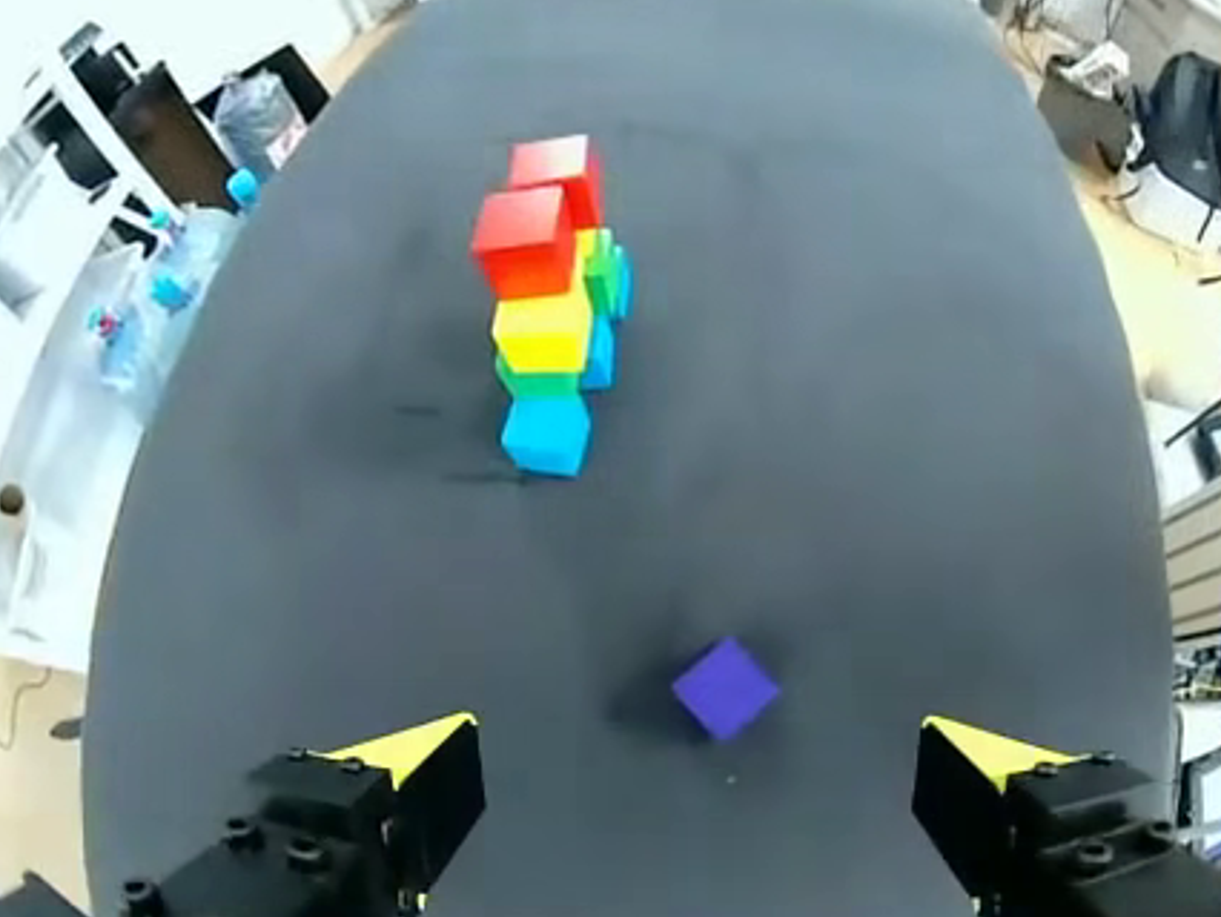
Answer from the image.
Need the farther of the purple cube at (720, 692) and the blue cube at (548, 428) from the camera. The blue cube
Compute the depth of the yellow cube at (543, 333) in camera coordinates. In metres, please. 0.212 m
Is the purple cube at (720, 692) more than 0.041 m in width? No
